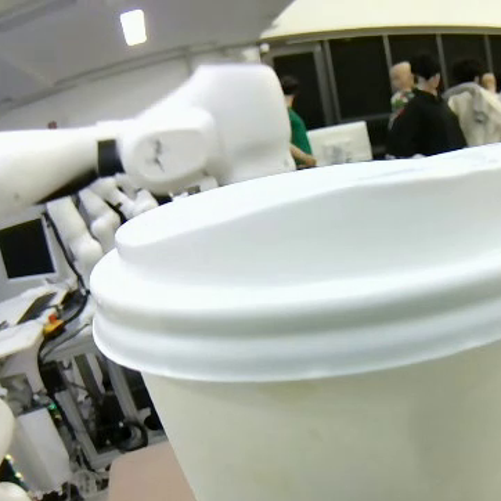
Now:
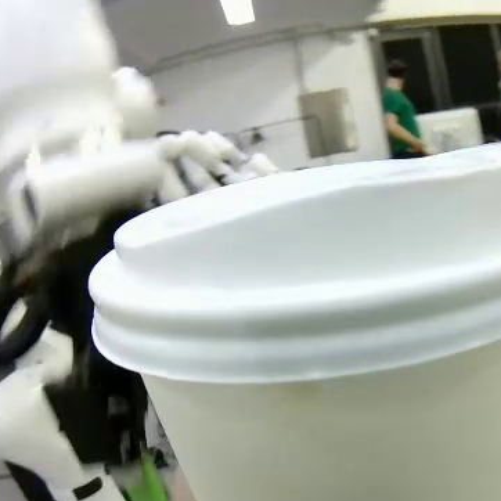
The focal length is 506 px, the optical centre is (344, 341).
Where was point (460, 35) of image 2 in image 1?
[350, 49]
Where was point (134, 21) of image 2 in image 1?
[32, 45]
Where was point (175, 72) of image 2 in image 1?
[69, 94]
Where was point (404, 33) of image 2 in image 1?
[296, 48]
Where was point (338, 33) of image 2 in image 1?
[231, 50]
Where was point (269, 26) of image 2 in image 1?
[163, 45]
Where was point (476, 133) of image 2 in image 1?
[366, 146]
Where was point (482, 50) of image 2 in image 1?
[373, 63]
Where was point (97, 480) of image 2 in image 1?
out of view
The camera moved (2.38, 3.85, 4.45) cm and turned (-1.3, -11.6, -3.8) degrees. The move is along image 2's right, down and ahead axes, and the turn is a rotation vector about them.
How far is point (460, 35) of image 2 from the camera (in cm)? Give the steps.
In image 1: (350, 49)
Lens distortion: too large to triangulate
Depth ≈ 535.1 cm
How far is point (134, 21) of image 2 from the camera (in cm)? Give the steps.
In image 1: (32, 45)
Lens distortion: too large to triangulate
Depth ≈ 311.6 cm
